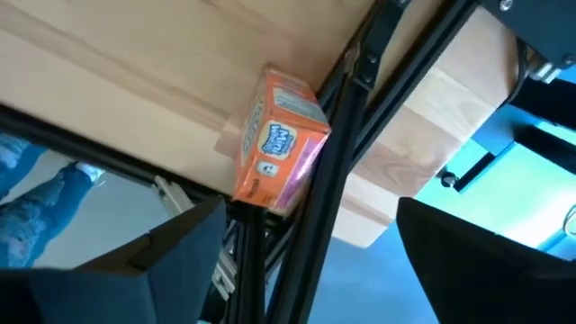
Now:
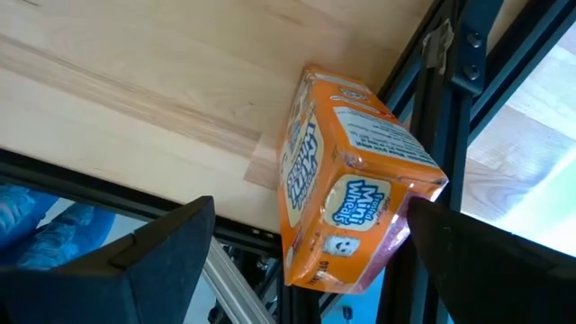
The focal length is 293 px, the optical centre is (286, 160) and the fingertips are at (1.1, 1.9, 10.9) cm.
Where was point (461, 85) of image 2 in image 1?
[360, 85]
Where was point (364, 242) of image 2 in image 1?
[281, 168]
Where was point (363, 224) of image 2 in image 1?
[280, 155]
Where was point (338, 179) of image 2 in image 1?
[265, 123]
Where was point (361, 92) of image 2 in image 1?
[300, 85]
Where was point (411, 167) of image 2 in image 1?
[310, 122]
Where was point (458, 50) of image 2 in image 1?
[360, 62]
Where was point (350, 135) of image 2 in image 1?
[276, 100]
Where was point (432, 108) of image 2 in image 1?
[341, 98]
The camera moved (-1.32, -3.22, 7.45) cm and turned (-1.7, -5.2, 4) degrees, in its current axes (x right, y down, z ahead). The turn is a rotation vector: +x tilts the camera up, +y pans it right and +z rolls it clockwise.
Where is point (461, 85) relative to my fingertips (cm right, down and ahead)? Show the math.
In image 1: (360, 85)
Lens distortion: small
With the camera's turn undone = (360, 85) rotated by (1.7, 5.2, -4) degrees = (384, 67)
Shift in x = 384 − 461 = -77 px
Pixels from centre = 384 − 286 = 98 px
Depth = (focal length × move right − pixels from centre × move ahead) / shift = (293 × (-1.32) − 98 × 7.45) / (-77) = (-386.76 − 730.1) / (-77) = -1116.86 / (-77) = 14.5 cm
Right of the camera = (x − centre x) × depth / focal length = (461 − 286) × 14.5 / 293 = 8.7 cm
Down from the camera = (y − centre y) × depth / focal length = (85 − 160) × 14.5 / 293 = -3.7 cm
Offset = (right, down, depth) − fingertips = (8.7, -3.7, 14.5) − (1.1, 1.9, 10.9) = (7.6, -5.6, 3.6) cm
Between the fingers? no
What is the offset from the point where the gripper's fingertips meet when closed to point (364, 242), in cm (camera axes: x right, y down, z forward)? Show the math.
In image 1: (281, 168)
Lens distortion: small
With the camera's turn undone = (281, 168) rotated by (1.7, 5.2, -4) degrees = (308, 159)
Shift in y = 159 − 242 = -83 px
Pixels from centre = 159 − 160 = -1 px
Depth = (focal length × move down − pixels from centre × move ahead) / shift = (293 × (-3.22) − (-1) × 7.45) / (-83) = (-943.46 − (-7.45)) / (-83) = -936.01 / (-83) = 11.3 cm
Right of the camera = (x − centre x) × depth / focal length = (364 − 286) × 11.3 / 293 = 3.0 cm
Down from the camera = (y − centre y) × depth / focal length = (242 − 160) × 11.3 / 293 = 3.2 cm
Offset = (right, down, depth) − fingertips = (3.0, 3.2, 11.3) − (1.1, 1.9, 10.9) = (1.9, 1.3, 0.4) cm
Between the fingers? maybe
